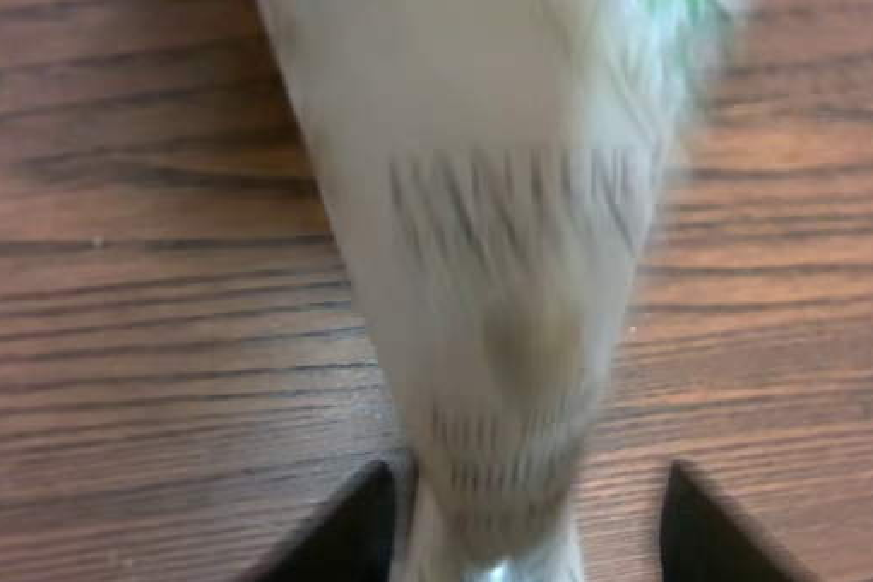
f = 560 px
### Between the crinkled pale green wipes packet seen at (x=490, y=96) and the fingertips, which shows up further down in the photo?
the fingertips

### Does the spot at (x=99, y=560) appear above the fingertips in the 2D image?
no

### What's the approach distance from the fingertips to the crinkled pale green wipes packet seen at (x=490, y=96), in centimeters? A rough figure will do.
2 centimeters

